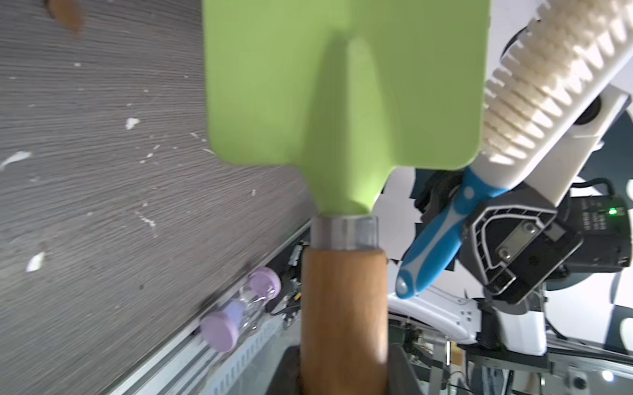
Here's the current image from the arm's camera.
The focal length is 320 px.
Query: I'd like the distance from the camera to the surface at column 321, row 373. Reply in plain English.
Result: Along the camera's viewing axis, the surface at column 321, row 373 is 6.9 cm out.
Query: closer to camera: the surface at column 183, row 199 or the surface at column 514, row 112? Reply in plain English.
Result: Of the surface at column 183, row 199 and the surface at column 514, row 112, the camera is closer to the surface at column 514, row 112.
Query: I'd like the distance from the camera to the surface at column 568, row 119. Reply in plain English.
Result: Looking through the camera, the surface at column 568, row 119 is about 12.5 cm away.
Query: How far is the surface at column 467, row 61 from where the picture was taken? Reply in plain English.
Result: From where the picture was taken, the surface at column 467, row 61 is about 7.0 cm away.
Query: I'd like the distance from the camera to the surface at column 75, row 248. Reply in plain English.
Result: The depth at the surface at column 75, row 248 is 22.7 cm.
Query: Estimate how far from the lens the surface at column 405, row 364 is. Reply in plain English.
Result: The surface at column 405, row 364 lies at roughly 8.3 cm from the camera.
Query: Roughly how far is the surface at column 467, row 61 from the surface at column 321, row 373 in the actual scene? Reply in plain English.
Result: The 3D distance between the surface at column 467, row 61 and the surface at column 321, row 373 comes to 7.3 cm.
